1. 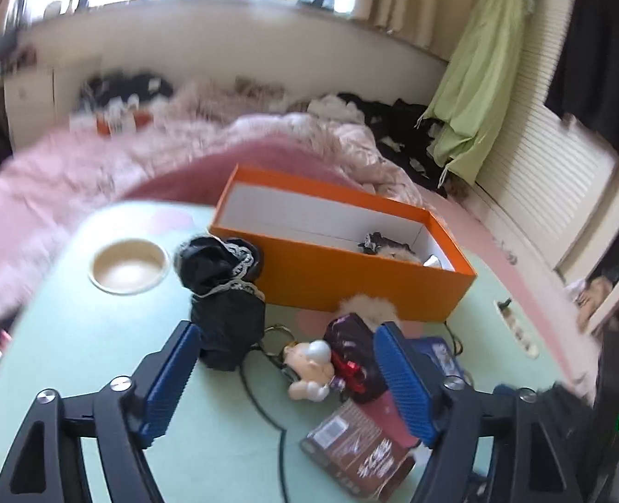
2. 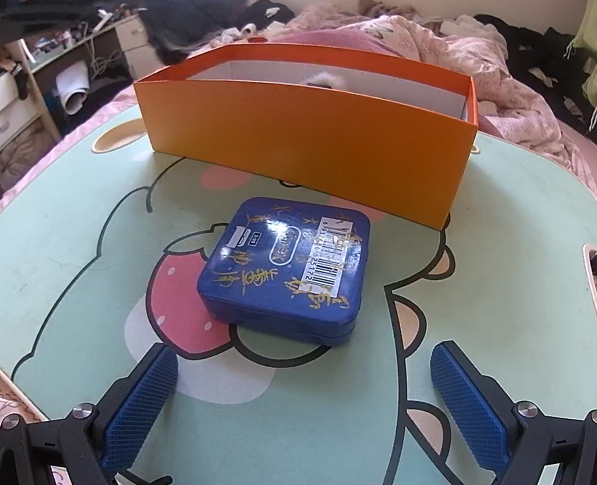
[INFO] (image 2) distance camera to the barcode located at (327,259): 0.12 m
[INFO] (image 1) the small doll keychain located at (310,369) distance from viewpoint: 0.17 m
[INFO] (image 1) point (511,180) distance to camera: 0.87 m
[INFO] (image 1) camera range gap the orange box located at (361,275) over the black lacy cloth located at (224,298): 0.06 m
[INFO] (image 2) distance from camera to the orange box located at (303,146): 0.16 m
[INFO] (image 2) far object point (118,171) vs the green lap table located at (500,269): Point (118,171)
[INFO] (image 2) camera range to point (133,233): 0.17 m
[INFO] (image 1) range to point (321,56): 1.14 m
